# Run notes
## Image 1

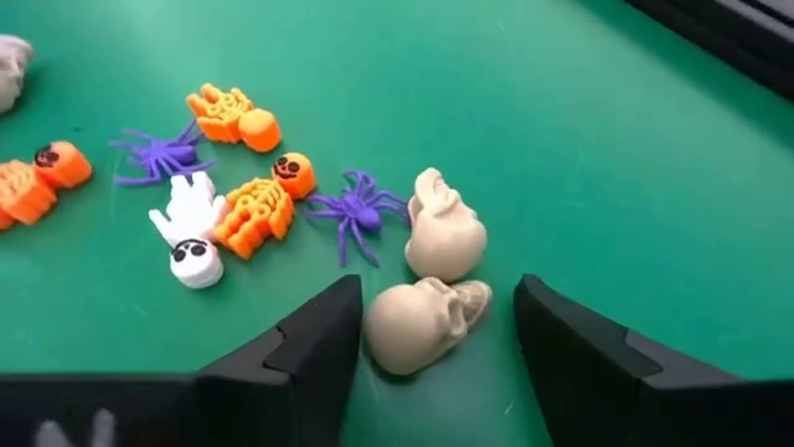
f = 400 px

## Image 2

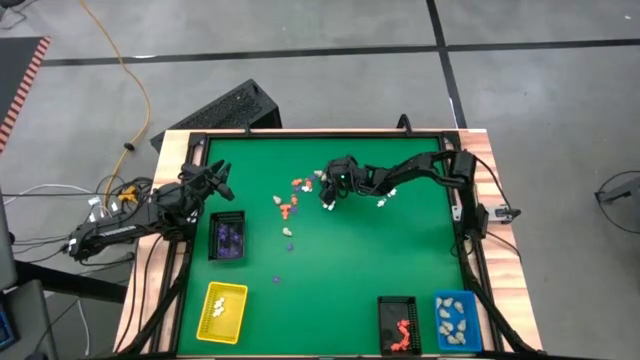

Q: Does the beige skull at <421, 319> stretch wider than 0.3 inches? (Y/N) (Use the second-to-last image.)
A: Y.
